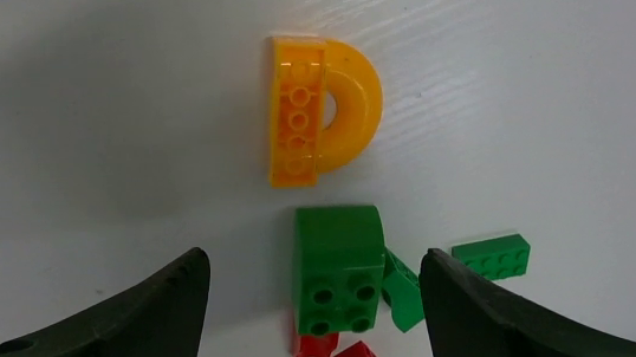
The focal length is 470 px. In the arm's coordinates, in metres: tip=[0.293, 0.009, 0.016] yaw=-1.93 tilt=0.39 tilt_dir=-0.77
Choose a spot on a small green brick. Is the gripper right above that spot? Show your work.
Small green brick: pixel (339, 250)
Going straight down, the gripper lands at: (303, 219)
Error right in the image ≈ 0.012 m
Error up in the image ≈ -0.008 m
Image right, in the arm's axes = (cos(yaw), sin(yaw)) = (cos(-1.93), sin(-1.93)) = (-0.352, -0.936)
Image up, in the arm's axes = (-sin(yaw), cos(yaw)) = (0.936, -0.352)
Move = error right × image right + error up × image up = 0.012 × (-0.352, -0.936) + (-0.008) × (0.936, -0.352) = (-0.012, -0.008) m
Goal = tip + move = (0.293, 0.009) + (-0.012, -0.008) = (0.281, 0.001) m
Length of the move = √((-0.012)² + (-0.008)²) = 0.014 m
Lined up (within 0.02 m)? 0.014 < 0.02, so yes
